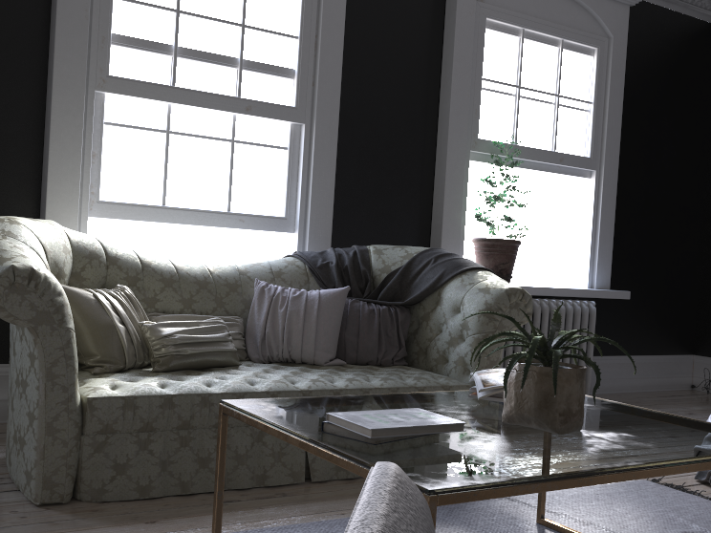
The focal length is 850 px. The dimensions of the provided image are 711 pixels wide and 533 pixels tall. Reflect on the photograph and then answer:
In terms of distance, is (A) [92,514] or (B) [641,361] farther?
(B) [641,361]

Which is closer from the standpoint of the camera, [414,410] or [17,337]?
[414,410]

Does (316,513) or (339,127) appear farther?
(339,127)

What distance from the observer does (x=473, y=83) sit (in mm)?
6326

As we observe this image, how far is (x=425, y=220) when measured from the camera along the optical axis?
6.28 m

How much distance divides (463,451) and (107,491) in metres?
1.84

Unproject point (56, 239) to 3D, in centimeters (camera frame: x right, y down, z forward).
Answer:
(-142, -13, 406)

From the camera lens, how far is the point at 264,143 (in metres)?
5.52

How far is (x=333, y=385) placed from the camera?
402 cm

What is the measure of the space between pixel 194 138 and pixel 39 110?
912 millimetres

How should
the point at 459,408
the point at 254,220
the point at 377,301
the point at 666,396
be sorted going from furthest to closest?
1. the point at 666,396
2. the point at 254,220
3. the point at 377,301
4. the point at 459,408

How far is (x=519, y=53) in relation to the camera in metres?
6.59

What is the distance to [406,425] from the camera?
2.16 metres

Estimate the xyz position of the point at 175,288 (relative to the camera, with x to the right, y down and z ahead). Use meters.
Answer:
(-0.96, 0.12, 4.55)

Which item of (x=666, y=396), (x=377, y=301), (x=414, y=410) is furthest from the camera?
(x=666, y=396)

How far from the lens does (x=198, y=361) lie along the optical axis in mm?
4077

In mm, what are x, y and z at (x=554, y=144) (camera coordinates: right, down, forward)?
(1605, -981, 6823)

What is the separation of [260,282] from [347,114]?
5.54ft

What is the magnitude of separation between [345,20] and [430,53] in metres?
0.75

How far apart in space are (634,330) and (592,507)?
4.15 m

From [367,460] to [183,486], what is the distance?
179 centimetres

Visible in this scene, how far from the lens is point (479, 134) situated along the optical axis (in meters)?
6.41

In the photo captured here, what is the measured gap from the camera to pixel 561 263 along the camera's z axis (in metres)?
7.46
